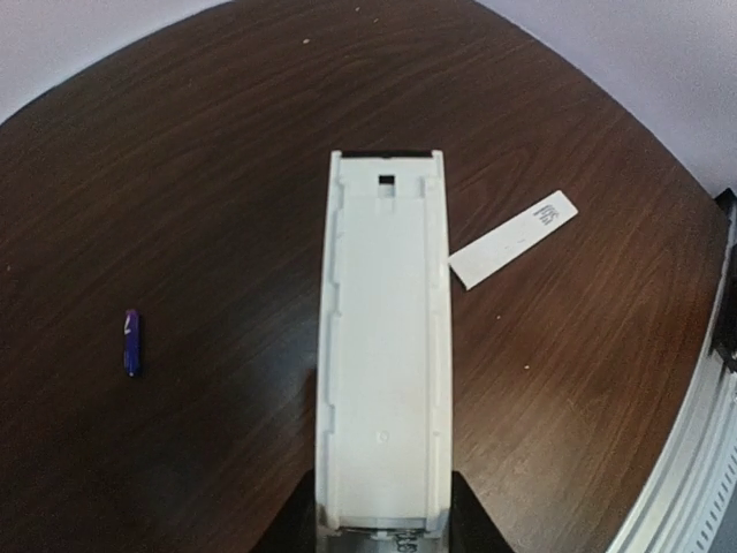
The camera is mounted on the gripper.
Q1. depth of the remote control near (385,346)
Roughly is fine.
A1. ~8 cm

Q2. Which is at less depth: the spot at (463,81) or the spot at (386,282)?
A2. the spot at (386,282)

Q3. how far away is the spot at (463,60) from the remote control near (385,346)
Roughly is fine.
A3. ~44 cm

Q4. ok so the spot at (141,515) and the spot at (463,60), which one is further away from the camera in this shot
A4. the spot at (463,60)

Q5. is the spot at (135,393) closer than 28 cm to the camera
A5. yes

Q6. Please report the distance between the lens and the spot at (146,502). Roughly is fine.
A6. ~19 cm

